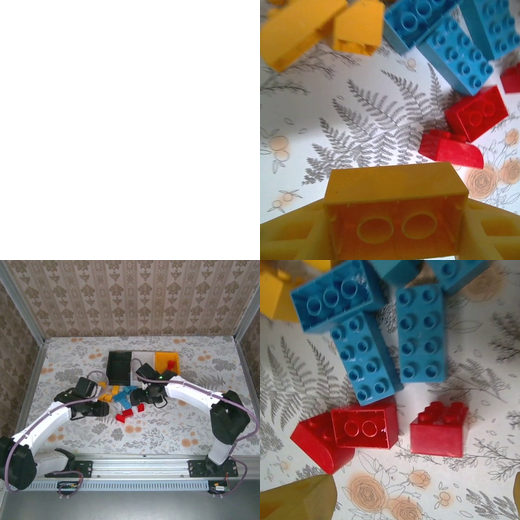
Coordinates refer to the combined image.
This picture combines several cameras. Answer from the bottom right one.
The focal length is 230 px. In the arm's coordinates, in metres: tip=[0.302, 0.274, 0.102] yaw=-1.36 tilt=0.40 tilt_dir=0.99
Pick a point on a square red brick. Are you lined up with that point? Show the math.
Square red brick: pixel (438, 426)
Where the gripper would land: (443, 448)
Error right in the picture ≈ -0.003 m
Error up in the picture ≈ 0.013 m
Picture right, in the arm's axes = (cos(yaw), sin(yaw)) = (cos(-1.36), sin(-1.36)) = (0.209, -0.978)
Picture up, in the arm's axes = (-sin(yaw), cos(yaw)) = (0.978, 0.209)
Move = error right × picture right + error up × picture up = -0.003 × (0.209, -0.978) + 0.013 × (0.978, 0.209) = (0.012, 0.006) m
Target = tip + move = (0.302, 0.274) + (0.012, 0.006) = (0.314, 0.280) m
Distance to move = √(0.012² + 0.006²) = 0.013 m
Lined up (within 0.02 m)? 0.013 < 0.02, so yes
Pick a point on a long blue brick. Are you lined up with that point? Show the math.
Long blue brick: pixel (420, 334)
Where the gripper would land: (443, 448)
Error right in the picture ≈ -0.020 m
Error up in the picture ≈ 0.068 m
Picture right, in the arm's axes = (cos(yaw), sin(yaw)) = (cos(-1.36), sin(-1.36)) = (0.209, -0.978)
Picture up, in the arm's axes = (-sin(yaw), cos(yaw)) = (0.978, 0.209)
Move = error right × picture right + error up × picture up = -0.020 × (0.209, -0.978) + 0.068 × (0.978, 0.209) = (0.062, 0.034) m
Target = tip + move = (0.302, 0.274) + (0.062, 0.034) = (0.364, 0.308) m
Distance to move = √(0.062² + 0.034²) = 0.071 m
Lined up (within 0.02 m)? 0.071 ≥ 0.02, so no
